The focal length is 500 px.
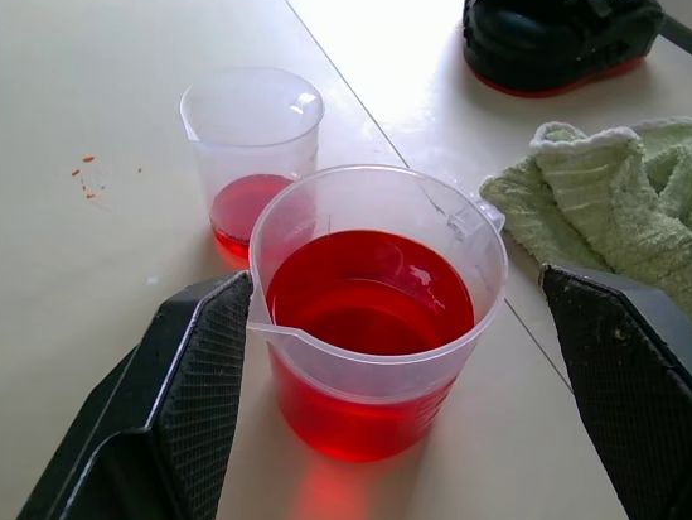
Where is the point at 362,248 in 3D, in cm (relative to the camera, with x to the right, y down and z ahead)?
(0.8, -0.6, 23.2)

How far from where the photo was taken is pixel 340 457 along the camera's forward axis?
0.751 feet

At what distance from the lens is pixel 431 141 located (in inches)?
15.63

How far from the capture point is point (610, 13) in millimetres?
440

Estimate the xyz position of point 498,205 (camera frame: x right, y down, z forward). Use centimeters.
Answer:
(10.3, -3.7, 33.3)

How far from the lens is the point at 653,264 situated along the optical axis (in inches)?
10.57

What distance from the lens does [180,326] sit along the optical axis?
7.2 cm

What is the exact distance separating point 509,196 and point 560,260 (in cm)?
5.6

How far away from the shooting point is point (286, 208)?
19.8 centimetres

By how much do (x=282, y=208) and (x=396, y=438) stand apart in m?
0.11

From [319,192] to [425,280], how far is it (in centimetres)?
6.5

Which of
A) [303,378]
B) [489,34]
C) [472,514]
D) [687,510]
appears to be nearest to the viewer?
[687,510]

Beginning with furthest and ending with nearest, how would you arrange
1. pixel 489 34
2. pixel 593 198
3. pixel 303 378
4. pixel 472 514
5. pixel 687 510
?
pixel 489 34 > pixel 593 198 > pixel 472 514 > pixel 303 378 > pixel 687 510

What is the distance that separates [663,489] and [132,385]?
0.07 m

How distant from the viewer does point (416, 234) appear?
0.733 feet

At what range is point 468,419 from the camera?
25.0cm

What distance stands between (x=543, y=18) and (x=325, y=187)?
34.5 centimetres

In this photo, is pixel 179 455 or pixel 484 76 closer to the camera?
pixel 179 455

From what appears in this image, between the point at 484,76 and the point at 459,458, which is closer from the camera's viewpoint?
the point at 459,458

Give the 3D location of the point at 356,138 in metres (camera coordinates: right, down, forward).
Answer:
(0.009, -0.097, 0.394)

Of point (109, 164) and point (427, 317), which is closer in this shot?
point (427, 317)

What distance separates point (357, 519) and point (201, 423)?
6.85 inches

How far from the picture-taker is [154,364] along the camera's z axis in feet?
0.22
